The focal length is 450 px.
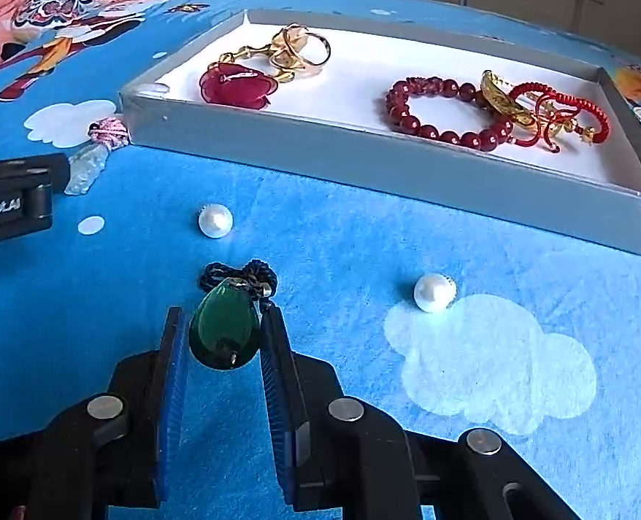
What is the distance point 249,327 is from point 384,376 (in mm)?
48

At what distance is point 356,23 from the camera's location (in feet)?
0.992

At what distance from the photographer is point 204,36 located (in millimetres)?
270

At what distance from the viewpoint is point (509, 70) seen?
289 mm

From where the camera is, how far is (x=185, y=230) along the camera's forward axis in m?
0.182

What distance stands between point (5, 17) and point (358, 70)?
99.9 centimetres

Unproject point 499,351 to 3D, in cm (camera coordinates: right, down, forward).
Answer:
(6.3, 3.2, 14.7)

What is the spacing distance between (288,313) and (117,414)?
87mm

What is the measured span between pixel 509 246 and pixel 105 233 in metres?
0.174

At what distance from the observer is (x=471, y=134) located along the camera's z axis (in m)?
0.220

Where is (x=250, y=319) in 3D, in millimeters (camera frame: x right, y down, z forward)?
(-19, 16, 122)

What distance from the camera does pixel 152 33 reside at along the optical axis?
36.7 cm

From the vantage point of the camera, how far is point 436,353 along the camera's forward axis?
147 mm

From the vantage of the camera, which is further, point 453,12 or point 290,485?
point 453,12

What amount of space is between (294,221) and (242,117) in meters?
0.053

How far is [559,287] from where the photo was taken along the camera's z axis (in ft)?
0.549

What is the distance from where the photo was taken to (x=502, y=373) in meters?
0.141

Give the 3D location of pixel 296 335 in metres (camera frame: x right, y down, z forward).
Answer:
(-0.008, 0.025, 0.149)

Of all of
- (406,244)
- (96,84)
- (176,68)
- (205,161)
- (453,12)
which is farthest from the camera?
(453,12)

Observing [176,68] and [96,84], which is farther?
[96,84]

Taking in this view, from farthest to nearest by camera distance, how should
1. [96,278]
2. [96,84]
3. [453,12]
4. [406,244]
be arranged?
[453,12]
[96,84]
[406,244]
[96,278]

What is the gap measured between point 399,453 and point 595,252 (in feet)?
0.531

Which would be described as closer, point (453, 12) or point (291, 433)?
point (291, 433)
